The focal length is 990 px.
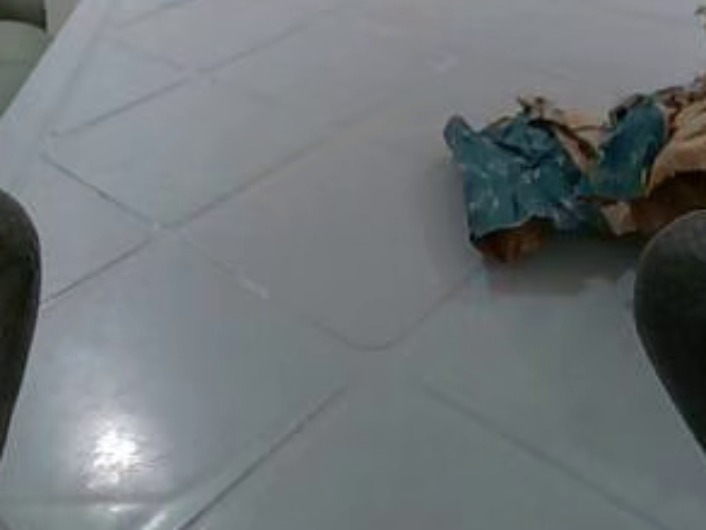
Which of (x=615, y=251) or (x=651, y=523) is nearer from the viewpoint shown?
(x=651, y=523)

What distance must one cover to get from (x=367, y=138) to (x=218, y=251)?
0.111m

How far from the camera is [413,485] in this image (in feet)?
0.802

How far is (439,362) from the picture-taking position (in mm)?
287

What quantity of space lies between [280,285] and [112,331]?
0.057 m

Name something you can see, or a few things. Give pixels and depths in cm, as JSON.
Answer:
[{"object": "blue wrapper", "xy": [524, 174], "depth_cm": 35.8}]

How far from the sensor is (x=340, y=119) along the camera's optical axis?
1.499ft

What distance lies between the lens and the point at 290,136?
443 millimetres

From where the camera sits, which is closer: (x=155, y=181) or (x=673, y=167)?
(x=673, y=167)

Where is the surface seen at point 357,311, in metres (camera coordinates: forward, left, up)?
(0.311, -0.001, -0.014)

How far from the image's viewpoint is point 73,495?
24.5cm

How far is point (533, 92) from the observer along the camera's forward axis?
47.2 centimetres

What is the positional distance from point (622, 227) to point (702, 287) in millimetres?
240

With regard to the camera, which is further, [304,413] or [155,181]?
[155,181]

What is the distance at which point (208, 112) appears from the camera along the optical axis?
0.480 meters

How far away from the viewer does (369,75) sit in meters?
0.511

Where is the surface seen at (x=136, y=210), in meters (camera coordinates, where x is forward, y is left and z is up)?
(0.383, 0.086, 0.021)

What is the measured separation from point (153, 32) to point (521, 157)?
0.325m
